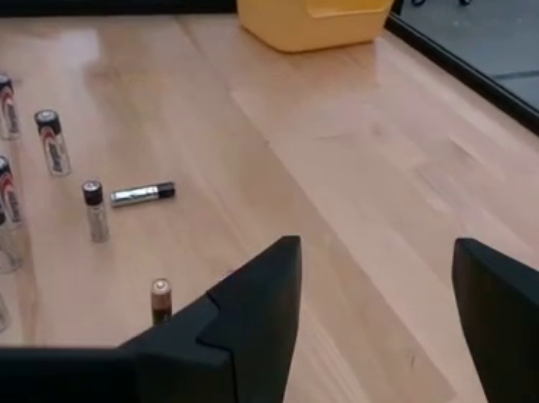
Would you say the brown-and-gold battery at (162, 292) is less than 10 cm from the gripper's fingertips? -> No.
